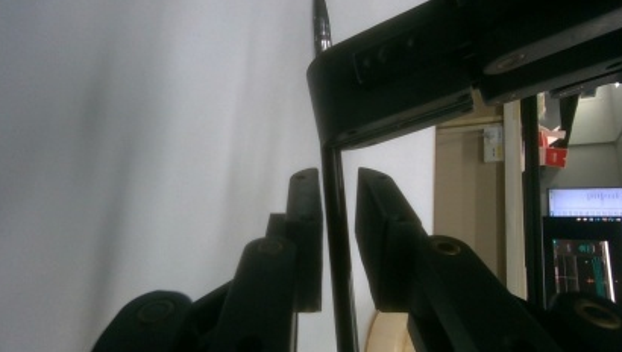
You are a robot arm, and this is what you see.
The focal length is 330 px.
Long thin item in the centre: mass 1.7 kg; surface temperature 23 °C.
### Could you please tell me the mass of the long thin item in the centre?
The long thin item in the centre has a mass of 1.7 kg.

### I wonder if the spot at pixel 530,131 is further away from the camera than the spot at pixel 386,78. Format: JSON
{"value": true}

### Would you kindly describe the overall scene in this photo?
A gripper is close to a slender dark object that runs down the middle of the view, with a second dark mechanical part coming in from the upper right. Behind them is a plain, pale surface. Lit screens and a small red item can be seen in the background on the right.

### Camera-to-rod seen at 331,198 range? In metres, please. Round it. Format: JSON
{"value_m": 0.08}

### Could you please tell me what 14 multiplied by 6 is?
Eighty-four

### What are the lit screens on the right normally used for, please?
Displaying information from a computer

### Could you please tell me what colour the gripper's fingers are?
The gripper's fingers are black.

